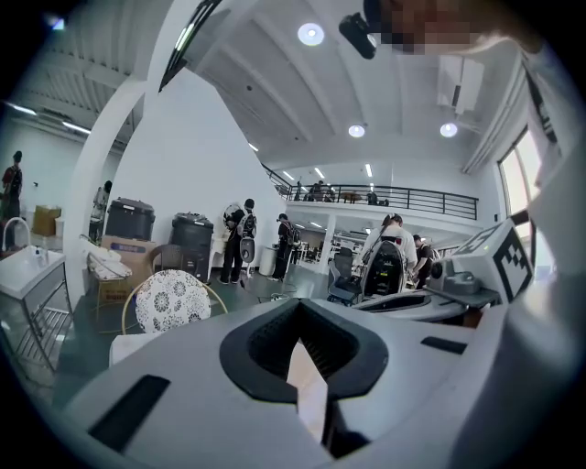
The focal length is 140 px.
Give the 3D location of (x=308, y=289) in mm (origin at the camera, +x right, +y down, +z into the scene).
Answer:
(301, 1307, 3023)

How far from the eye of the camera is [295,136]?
5.454 metres

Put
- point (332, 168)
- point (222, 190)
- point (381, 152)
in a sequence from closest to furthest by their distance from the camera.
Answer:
point (222, 190) → point (381, 152) → point (332, 168)

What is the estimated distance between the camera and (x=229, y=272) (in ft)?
7.416

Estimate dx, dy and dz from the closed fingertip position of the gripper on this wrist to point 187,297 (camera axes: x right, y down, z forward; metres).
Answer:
(-0.594, 0.298, 0.492)

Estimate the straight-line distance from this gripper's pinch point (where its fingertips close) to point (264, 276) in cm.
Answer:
330.2

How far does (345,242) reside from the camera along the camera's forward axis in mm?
4818

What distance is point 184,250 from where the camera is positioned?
1.403 meters

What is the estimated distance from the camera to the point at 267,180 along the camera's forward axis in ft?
11.262

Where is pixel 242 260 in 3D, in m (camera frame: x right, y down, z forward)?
(-0.958, 0.503, 2.394)

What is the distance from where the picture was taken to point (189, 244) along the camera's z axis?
1525mm

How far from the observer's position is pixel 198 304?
63.0cm

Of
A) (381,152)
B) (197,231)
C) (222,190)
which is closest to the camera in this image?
(197,231)

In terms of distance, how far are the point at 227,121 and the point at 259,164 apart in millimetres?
1215

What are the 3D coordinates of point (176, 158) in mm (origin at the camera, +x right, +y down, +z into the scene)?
(-1894, -1184, 1646)

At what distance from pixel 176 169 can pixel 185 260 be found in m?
1.485

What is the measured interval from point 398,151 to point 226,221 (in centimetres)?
632.7

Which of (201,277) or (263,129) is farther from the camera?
(263,129)

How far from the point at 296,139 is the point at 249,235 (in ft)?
18.070

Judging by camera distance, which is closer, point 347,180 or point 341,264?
point 341,264

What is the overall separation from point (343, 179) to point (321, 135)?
2552 millimetres

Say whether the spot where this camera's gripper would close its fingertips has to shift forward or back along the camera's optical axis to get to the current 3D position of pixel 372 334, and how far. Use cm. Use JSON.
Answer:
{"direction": "back", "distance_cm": 5.5}

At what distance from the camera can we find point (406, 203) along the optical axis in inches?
154.04

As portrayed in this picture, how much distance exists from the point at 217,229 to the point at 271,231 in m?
1.550

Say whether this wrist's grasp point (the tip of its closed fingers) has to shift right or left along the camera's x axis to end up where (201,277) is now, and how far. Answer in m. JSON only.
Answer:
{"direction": "left", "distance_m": 1.349}

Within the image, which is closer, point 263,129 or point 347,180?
point 263,129

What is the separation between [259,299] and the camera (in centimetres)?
202.6
